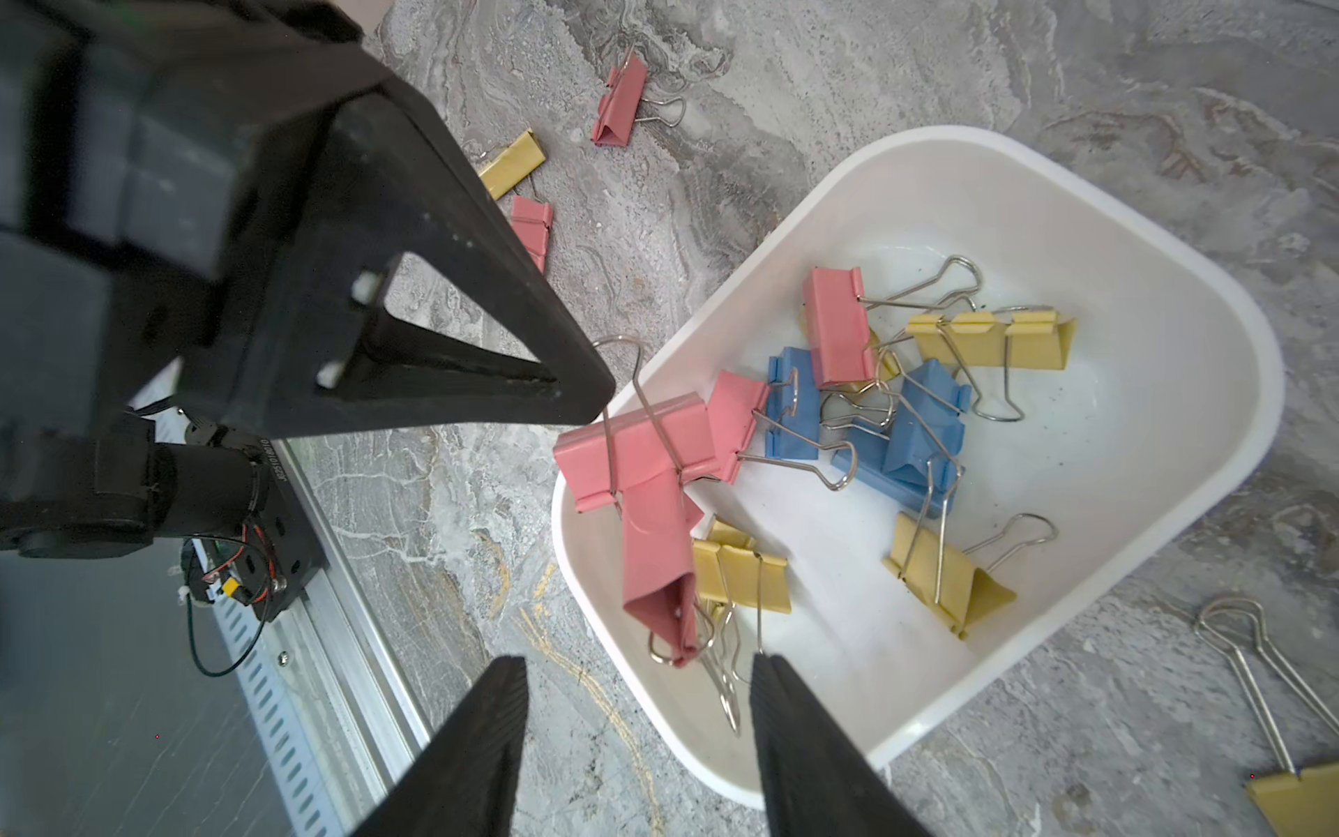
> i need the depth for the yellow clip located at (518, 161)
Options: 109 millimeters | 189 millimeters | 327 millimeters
327 millimeters
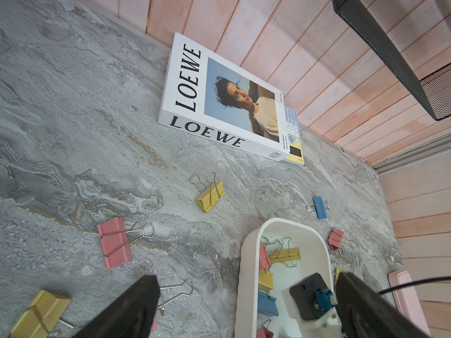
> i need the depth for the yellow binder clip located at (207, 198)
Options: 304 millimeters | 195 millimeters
304 millimeters
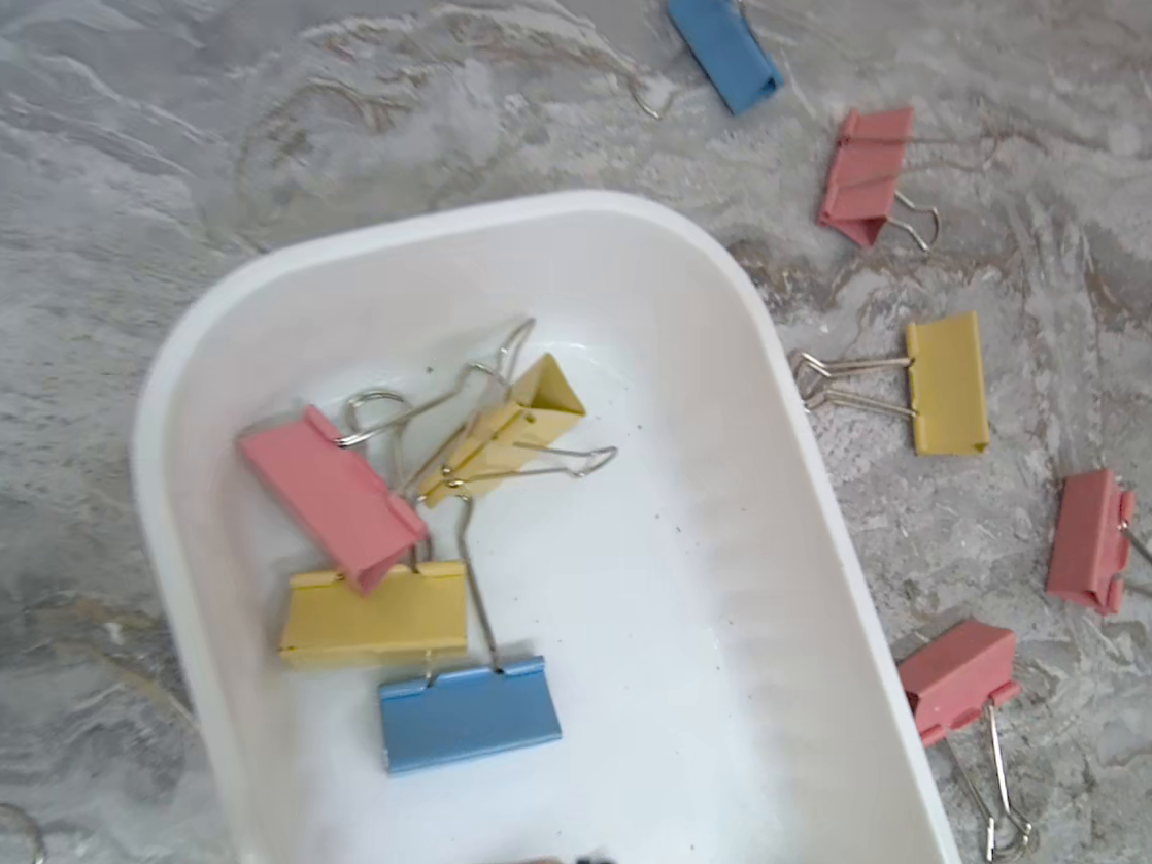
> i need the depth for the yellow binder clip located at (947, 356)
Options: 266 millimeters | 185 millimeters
266 millimeters
